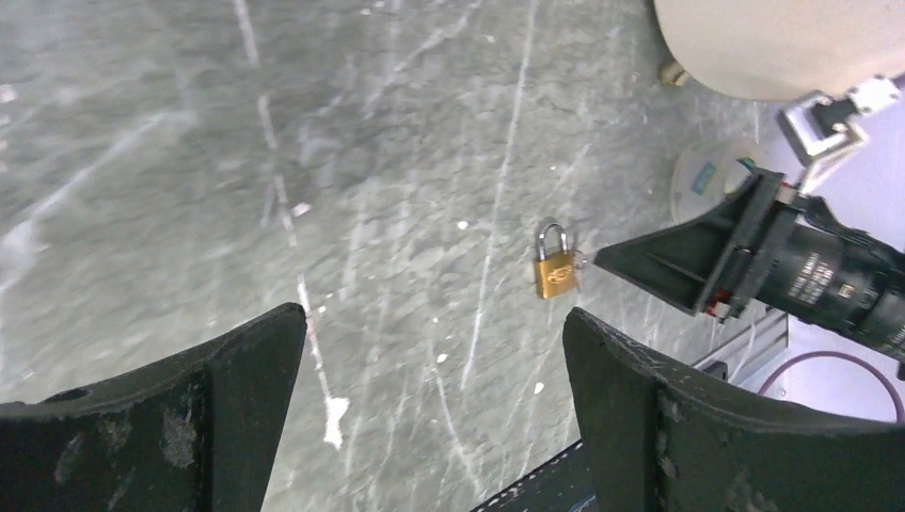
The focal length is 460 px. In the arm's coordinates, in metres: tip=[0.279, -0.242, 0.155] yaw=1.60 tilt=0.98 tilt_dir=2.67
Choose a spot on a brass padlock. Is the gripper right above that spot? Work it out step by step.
Brass padlock: at (554, 266)
Spot straight below the gripper: (297, 273)
Error right in the image: about 0.198 m
Error up in the image: about -0.002 m
Image right, in the arm's axes = (cos(yaw), sin(yaw)) = (cos(1.60), sin(1.60)) = (-0.029, 1.000)
Image up, in the arm's axes = (-sin(yaw), cos(yaw)) = (-1.000, -0.029)
Move = error right * image right + error up * image up = 0.198 * (-0.029, 1.000) + (-0.002) * (-1.000, -0.029) = (-0.004, 0.198) m
Target = tip + move = (0.279, -0.242) + (-0.004, 0.198) = (0.275, -0.044) m
Length of the move = sqrt((-0.004)^2 + 0.198^2) = 0.198 m
Lined up (within 0.02 m)? 0.198 >= 0.02, so no
